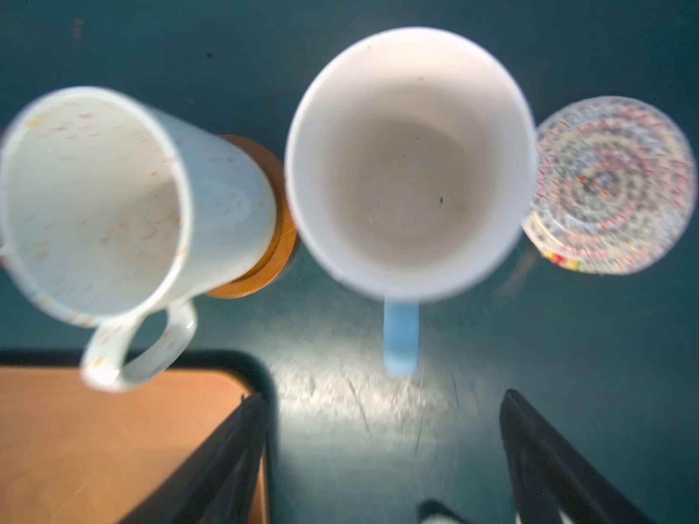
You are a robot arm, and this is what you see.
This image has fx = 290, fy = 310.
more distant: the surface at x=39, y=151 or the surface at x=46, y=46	the surface at x=46, y=46
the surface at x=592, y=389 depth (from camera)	19.1 centimeters
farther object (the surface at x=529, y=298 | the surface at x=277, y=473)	the surface at x=277, y=473
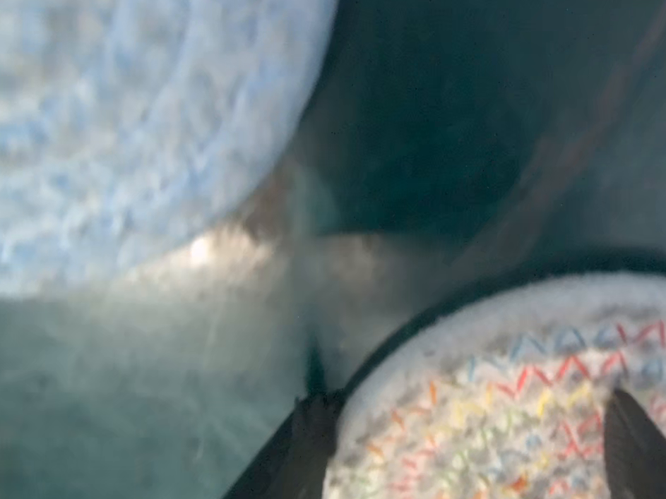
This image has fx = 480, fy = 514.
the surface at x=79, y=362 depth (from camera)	10.5 centimeters
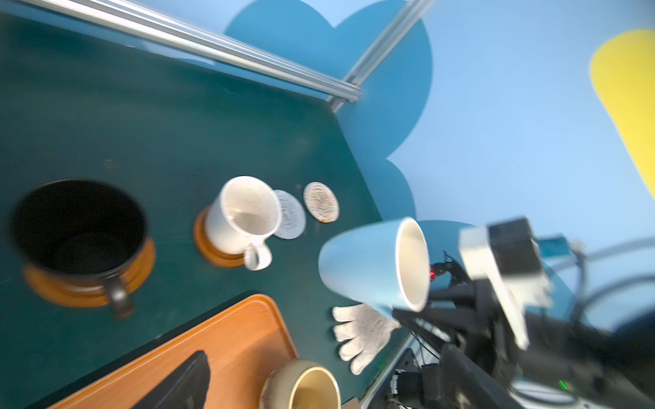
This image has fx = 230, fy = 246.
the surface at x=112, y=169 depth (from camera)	31.7 centimeters
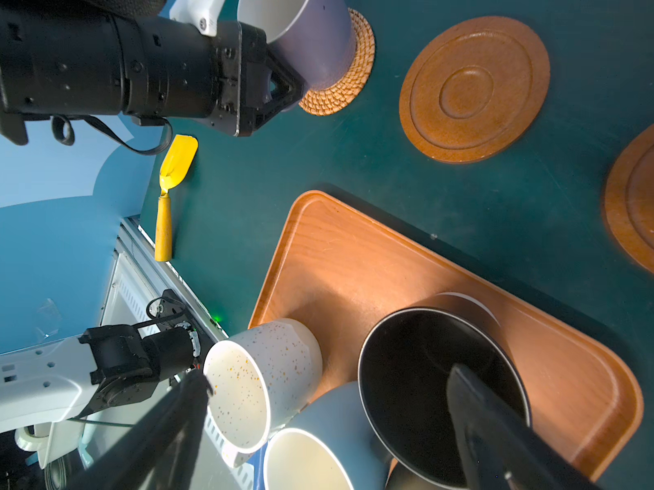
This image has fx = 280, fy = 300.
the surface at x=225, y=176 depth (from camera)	39.2 centimeters
